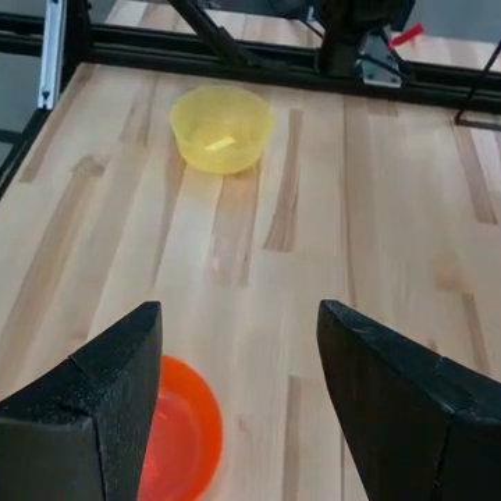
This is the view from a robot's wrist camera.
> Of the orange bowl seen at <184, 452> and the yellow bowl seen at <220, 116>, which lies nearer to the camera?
The orange bowl.
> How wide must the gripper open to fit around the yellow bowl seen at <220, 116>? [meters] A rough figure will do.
0.11 m.
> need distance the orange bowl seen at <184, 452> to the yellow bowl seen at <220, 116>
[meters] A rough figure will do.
0.38 m.
